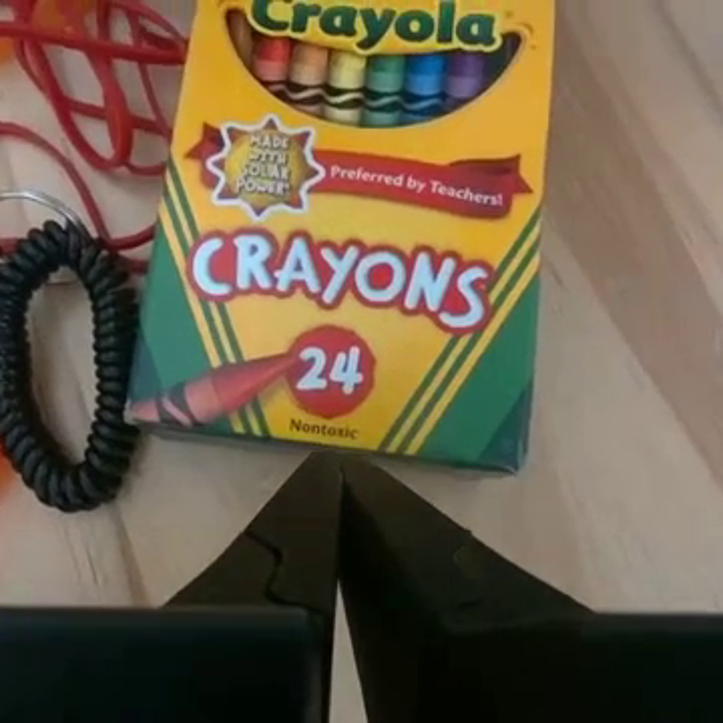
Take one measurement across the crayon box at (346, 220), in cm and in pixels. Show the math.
Real size ≈ 7.0 cm
Edge pixels: (162, 205), (536, 236)
Size in the image = sqrt((536 - 162)^2 + (236 - 205)^2) = 375 px
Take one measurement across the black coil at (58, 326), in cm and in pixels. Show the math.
Real size ≈ 6.1 cm
Edge pixels: (58, 223), (58, 507)
Size in the image = 507 - 223 = 284 px
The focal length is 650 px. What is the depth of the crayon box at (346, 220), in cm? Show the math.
Distance from the camera = focal length * real size / size in the image = 650 * 7.0 / 375 = 12.1 cm
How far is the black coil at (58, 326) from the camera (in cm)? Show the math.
Distance from the camera = focal length * real size / size in the image = 650 * 6.1 / 284 = 14.0 cm
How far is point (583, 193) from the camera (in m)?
0.15
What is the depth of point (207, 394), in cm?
11.8
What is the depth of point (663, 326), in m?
0.14
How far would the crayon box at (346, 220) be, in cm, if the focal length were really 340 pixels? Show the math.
Distance from the camera = focal length * real size / size in the image = 340 * 7.0 / 375 = 6.3 cm
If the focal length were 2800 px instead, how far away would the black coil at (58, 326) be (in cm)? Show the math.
Distance from the camera = focal length * real size / size in the image = 2800 * 6.1 / 284 = 60.1 cm
